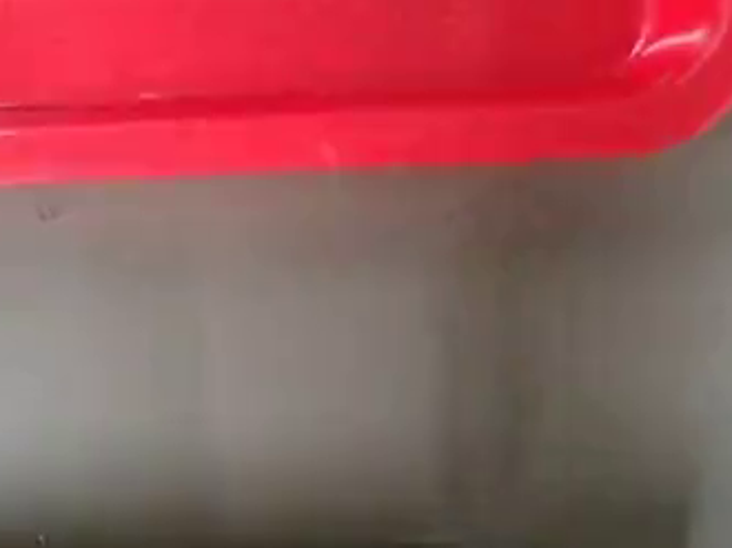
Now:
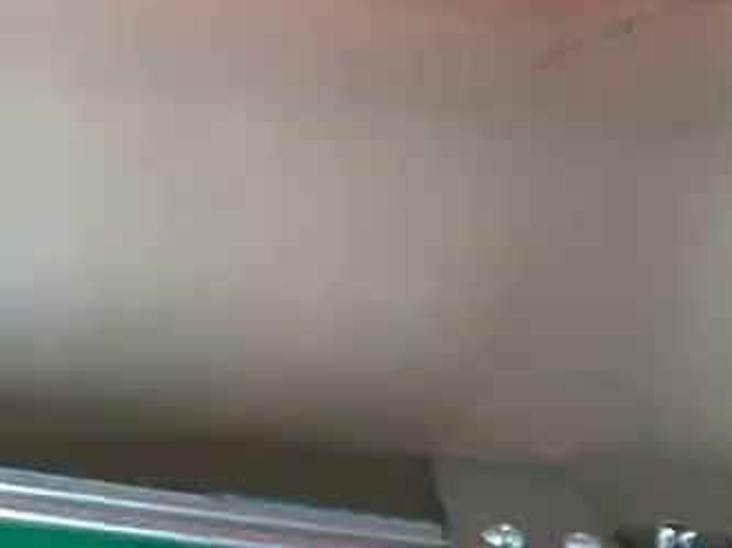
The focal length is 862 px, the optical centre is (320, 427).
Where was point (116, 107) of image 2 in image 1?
[114, 302]
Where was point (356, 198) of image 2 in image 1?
[319, 345]
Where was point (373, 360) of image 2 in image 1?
[354, 474]
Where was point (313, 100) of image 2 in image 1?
[273, 274]
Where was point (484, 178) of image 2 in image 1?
[421, 314]
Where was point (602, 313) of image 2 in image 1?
[537, 408]
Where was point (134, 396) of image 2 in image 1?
[160, 531]
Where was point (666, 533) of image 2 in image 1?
out of view
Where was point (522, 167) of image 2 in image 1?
[450, 301]
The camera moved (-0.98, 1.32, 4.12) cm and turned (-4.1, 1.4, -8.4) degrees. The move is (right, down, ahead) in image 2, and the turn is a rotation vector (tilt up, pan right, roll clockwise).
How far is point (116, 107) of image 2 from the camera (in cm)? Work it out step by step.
In image 1: (114, 302)
Lens distortion: small
Without the rotation = (114, 302) rotated by (4.1, -1.4, 8.4) degrees = (114, 206)
Shift in y = 206 - 107 = 99 px
Pixels from centre = 206 - 427 = -221 px
Depth = (focal length * move down - pixels from centre * move ahead) / shift = (862 * 1.32 - (-221) * 4.12) / 99 = (1137.84 - (-910.52)) / 99 = 2048.36 / 99 = 20.7 cm
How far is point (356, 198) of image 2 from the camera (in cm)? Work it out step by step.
In image 1: (319, 345)
Lens distortion: small
Without the rotation = (319, 345) rotated by (4.1, -1.4, 8.4) degrees = (315, 282)
Shift in y = 282 - 198 = 84 px
Pixels from centre = 282 - 427 = -145 px
Depth = (focal length * move down - pixels from centre * move ahead) / shift = (862 * 1.32 - (-145) * 4.12) / 84 = (1137.84 - (-597.4)) / 84 = 1735.24 / 84 = 20.7 cm
